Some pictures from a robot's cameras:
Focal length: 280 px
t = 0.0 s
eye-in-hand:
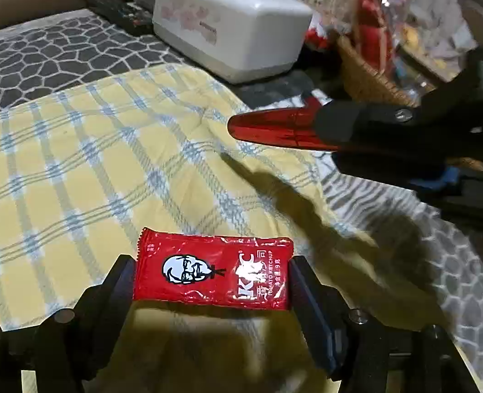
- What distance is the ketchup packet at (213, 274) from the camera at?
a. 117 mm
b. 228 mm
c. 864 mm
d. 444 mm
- a
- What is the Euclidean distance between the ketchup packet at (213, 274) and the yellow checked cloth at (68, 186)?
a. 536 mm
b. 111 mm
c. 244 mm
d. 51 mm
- b
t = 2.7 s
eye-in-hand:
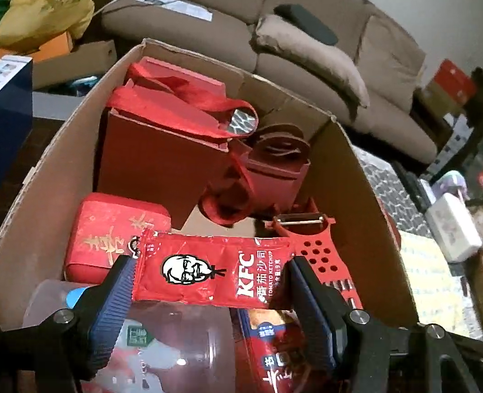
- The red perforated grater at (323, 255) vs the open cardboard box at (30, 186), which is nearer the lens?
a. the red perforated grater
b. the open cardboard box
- b
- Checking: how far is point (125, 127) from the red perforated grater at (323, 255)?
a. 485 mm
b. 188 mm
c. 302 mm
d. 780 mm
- b
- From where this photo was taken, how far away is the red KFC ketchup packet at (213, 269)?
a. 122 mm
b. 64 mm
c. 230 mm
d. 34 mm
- a
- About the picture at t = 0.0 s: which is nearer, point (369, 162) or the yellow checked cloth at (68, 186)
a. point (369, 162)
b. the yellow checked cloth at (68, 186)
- a
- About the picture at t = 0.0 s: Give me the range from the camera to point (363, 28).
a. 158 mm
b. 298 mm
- b
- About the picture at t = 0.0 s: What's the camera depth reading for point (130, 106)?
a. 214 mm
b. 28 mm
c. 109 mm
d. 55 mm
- a
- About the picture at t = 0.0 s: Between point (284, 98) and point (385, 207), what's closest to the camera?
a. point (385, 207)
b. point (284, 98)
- a
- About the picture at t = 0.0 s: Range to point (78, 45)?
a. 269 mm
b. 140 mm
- a
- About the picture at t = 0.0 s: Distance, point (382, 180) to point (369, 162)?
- 10 mm
